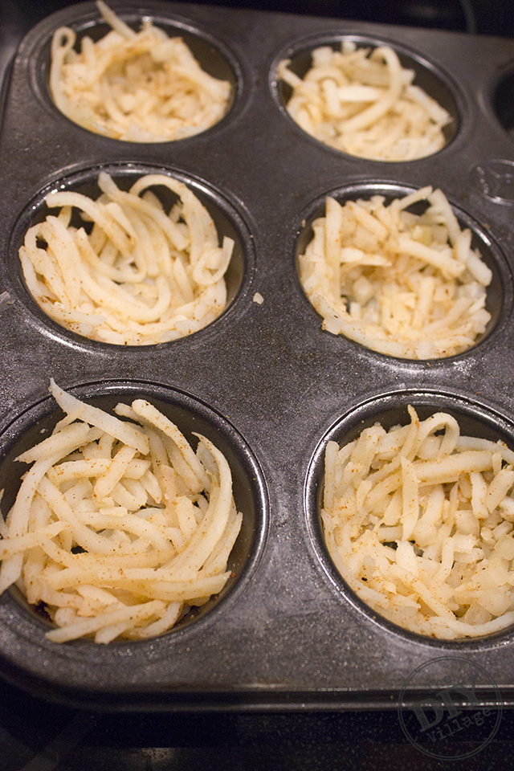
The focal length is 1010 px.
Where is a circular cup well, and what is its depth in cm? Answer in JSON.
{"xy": [166, 197], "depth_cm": 31.2}
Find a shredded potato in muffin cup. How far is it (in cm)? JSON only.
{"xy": [128, 262], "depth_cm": 30.6}
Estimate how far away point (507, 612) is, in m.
0.25
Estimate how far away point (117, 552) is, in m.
0.25
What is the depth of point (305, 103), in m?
0.35
